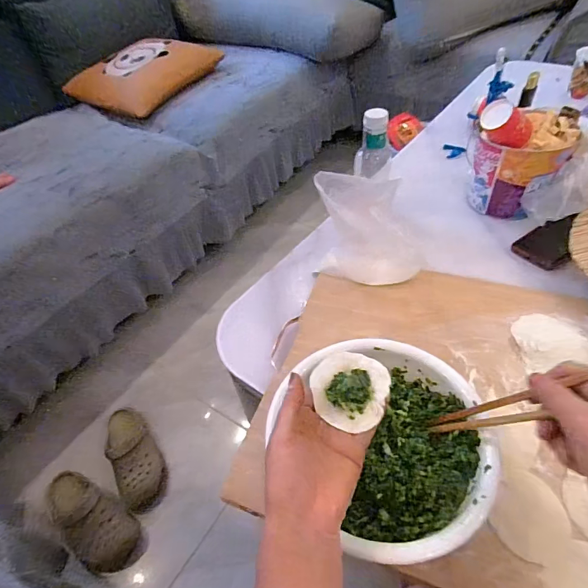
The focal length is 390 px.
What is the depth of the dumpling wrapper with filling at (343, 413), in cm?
36.0
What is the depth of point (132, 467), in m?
0.911
